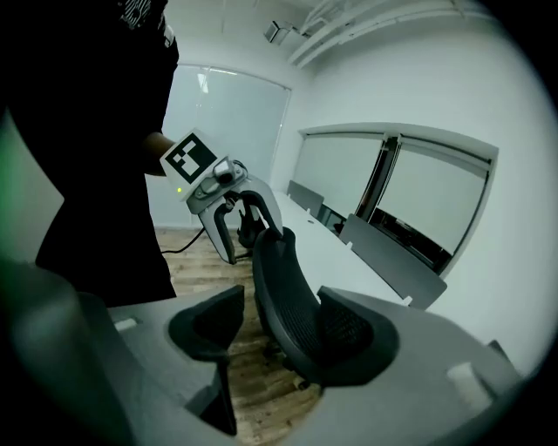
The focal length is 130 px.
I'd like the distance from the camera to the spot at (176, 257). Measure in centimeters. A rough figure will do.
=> 130
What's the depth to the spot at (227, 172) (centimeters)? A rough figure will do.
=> 16
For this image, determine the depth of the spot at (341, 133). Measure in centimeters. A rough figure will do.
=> 124
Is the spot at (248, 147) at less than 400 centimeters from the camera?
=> yes
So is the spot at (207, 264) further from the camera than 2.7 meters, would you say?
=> no
